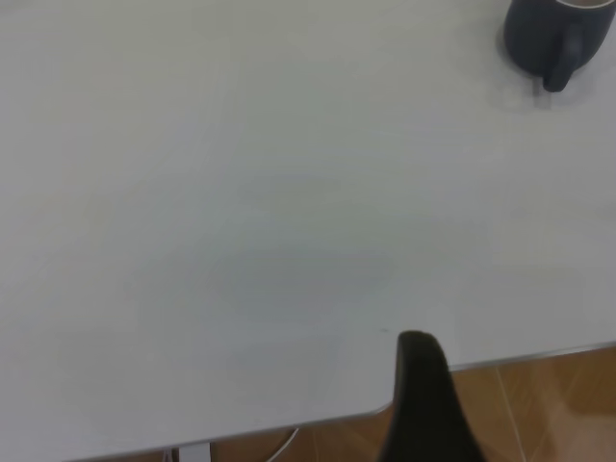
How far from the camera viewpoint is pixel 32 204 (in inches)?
20.19

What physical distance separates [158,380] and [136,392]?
18 mm

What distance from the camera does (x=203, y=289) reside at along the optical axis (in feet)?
1.566

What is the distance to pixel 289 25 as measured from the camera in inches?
23.75

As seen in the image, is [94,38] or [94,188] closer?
[94,188]

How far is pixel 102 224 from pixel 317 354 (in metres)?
0.214

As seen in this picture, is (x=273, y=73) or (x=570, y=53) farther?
(x=273, y=73)

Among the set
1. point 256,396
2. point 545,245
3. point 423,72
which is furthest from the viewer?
point 423,72

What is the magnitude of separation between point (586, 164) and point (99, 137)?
43.9cm

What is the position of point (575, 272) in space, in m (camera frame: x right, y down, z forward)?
(0.210, 0.028, 0.481)

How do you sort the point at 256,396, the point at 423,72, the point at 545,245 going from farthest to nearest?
the point at 423,72 > the point at 545,245 > the point at 256,396

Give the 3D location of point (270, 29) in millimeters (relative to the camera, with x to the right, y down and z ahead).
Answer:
(-44, -212, 601)

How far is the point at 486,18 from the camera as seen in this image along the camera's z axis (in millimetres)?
606

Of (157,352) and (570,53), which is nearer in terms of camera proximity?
(157,352)

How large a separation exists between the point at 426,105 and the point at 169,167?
245 mm

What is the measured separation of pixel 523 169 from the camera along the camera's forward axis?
525 mm

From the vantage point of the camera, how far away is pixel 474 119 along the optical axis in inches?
21.67

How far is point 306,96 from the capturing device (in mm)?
564

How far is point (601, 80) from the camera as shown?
570 millimetres

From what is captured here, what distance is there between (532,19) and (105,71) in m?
0.399

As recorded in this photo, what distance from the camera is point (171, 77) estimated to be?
57.5 centimetres

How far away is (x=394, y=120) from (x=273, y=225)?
0.508 ft

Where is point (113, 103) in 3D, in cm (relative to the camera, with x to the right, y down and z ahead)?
(-19.0, -12.7, 56.1)
